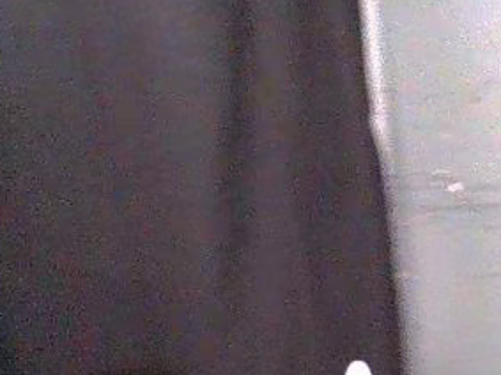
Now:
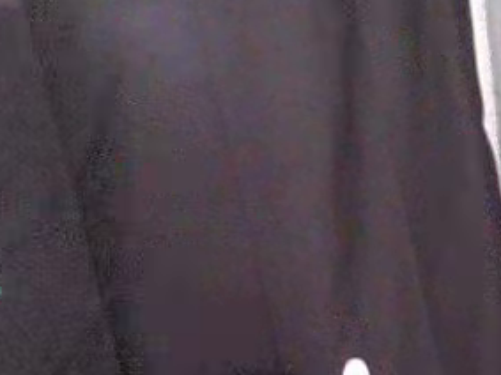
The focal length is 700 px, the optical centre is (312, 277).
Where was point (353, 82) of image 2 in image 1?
[242, 72]
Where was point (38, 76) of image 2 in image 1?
out of view
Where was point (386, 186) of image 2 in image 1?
[274, 181]
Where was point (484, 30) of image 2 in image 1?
[375, 29]
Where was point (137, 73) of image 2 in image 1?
[8, 47]
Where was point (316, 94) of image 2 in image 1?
[203, 82]
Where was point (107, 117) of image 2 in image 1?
out of view
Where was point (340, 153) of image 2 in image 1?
[227, 144]
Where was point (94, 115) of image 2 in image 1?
out of view
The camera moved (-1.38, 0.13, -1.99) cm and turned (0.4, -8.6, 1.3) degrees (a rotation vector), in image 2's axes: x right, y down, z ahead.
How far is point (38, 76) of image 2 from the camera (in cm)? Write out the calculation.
In image 1: out of view, so can't triangulate
Estimated depth ≈ 73.4 cm
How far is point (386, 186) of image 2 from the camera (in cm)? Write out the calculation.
In image 1: (274, 181)
Lens distortion: small
With the camera's turn undone = (274, 181) rotated by (-0.4, 8.6, -1.3) degrees = (377, 185)
Parallax in x = 377 - 386 = -9 px, too small to triangulate
Estimated depth ≈ 87.7 cm
